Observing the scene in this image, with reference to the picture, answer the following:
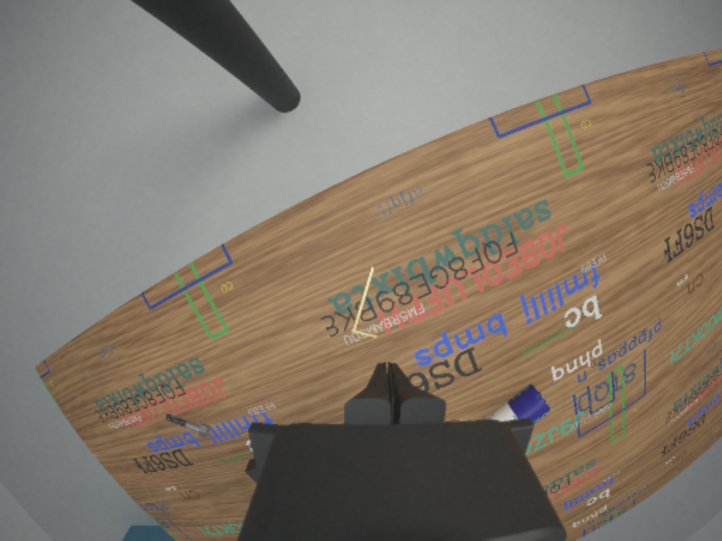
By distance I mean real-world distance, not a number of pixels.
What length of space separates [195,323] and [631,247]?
0.401 metres

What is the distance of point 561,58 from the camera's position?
84.8cm

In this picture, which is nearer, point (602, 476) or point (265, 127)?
point (602, 476)

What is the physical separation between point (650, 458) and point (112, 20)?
6.295 ft

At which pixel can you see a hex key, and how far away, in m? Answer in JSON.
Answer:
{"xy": [361, 306], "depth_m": 0.262}

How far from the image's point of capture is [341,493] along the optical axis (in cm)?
7.2

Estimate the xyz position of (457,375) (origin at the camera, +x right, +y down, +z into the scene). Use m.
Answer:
(0.083, 0.091, 0.279)

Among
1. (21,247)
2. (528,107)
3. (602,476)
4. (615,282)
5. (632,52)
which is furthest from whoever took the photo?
(21,247)

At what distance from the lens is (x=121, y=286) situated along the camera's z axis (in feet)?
3.499

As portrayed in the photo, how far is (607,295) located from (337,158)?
83.2 centimetres

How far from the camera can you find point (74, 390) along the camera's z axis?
11.91 inches

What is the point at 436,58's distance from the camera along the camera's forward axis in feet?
2.867

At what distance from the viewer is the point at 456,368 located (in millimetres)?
277

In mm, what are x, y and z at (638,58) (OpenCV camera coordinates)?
(1049, -804, 816)

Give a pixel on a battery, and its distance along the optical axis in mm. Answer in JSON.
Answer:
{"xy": [522, 406], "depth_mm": 259}

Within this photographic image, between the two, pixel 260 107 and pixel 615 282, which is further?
pixel 260 107

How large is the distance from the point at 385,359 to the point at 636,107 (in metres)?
0.327

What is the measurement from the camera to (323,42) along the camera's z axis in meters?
0.869

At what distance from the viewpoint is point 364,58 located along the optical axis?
2.888 feet

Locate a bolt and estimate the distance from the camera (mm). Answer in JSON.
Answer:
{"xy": [186, 423], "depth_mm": 291}
